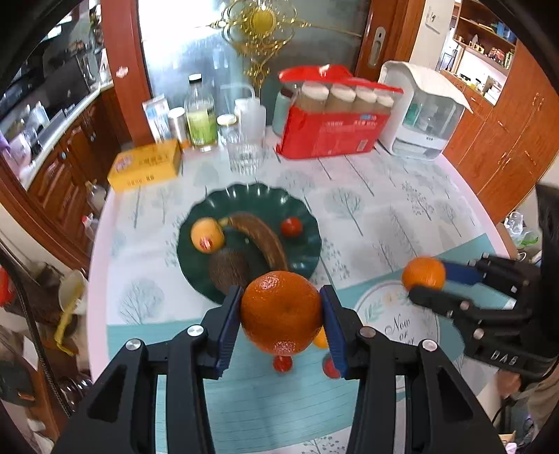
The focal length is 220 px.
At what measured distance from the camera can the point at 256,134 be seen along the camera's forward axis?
0.491m

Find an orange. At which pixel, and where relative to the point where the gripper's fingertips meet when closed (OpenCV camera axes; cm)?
[281, 312], offset (0.2, 0.1, -3.4)

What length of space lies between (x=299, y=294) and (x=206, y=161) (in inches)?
18.67

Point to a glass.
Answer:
(245, 155)

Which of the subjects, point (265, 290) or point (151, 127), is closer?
point (265, 290)

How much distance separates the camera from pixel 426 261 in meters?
0.148

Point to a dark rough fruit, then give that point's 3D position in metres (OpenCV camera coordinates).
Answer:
(229, 272), at (-0.066, 0.049, 0.281)

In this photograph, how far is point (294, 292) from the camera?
10.3 cm

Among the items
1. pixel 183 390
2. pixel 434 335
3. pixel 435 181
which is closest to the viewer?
pixel 183 390

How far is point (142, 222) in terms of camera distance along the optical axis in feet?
1.244

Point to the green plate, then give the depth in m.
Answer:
(307, 244), 0.363 m

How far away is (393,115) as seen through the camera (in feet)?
1.524

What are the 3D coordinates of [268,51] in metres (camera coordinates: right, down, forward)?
(-0.025, -0.487, 0.408)

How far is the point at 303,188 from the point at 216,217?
0.639ft

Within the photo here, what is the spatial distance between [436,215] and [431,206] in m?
0.030

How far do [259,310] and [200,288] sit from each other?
23.2cm

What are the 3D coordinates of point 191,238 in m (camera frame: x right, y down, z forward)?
(-0.137, 0.002, 0.323)

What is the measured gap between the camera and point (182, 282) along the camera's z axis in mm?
326

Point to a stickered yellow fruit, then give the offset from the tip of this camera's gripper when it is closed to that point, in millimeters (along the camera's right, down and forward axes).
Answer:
(207, 234), offset (-108, -38, 188)

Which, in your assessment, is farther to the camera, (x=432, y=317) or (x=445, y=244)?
(x=445, y=244)

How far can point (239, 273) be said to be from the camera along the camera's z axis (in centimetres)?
28.7

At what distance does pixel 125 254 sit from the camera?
0.340m

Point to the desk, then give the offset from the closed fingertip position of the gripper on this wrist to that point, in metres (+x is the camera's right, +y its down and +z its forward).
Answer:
(384, 196), offset (0.256, -0.132, 0.335)
